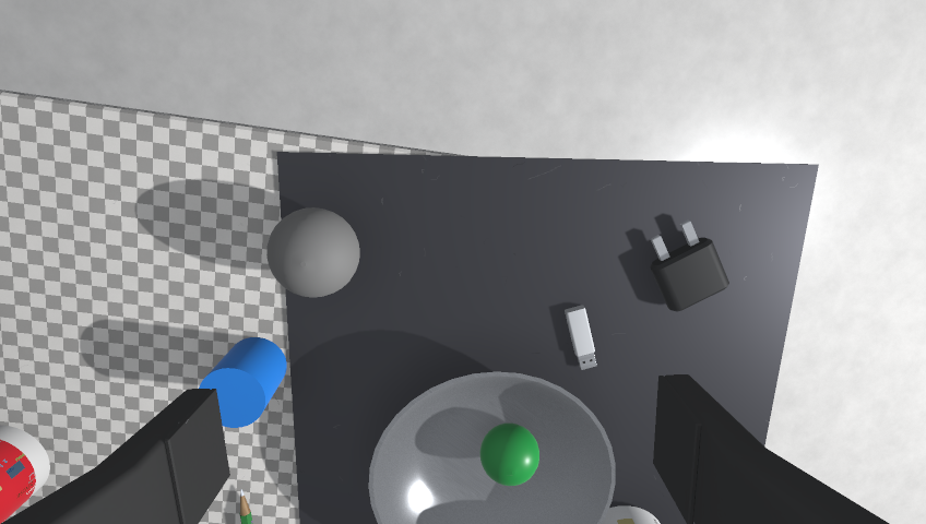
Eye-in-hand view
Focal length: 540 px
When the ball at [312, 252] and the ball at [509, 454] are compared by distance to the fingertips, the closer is the ball at [312, 252].
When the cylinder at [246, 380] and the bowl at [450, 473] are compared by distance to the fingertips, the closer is the cylinder.
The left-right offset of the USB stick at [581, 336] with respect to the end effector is 9.0cm right.
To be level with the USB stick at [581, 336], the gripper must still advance 25.7cm.
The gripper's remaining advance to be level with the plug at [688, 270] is 25.1cm.
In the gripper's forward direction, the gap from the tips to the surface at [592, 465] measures 23.7cm.
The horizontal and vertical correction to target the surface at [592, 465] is 9.9cm right and 17.6cm down.
